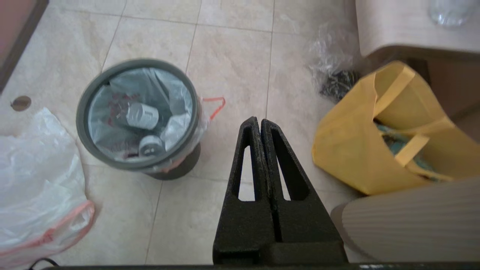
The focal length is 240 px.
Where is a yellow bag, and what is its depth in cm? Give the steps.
Position in the image: (390, 96)
Edges: (351, 186), (441, 108)
Span in the image = sqrt((441 - 351)^2 + (186 - 108)^2) = 119 px
Physical span ≈ 28.2 cm
Depth = focal length * physical span / span in the image = 240 * 28.2 / 119 = 56.9 cm
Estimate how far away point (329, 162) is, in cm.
71.9
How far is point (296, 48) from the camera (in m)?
0.94
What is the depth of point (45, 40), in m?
0.91
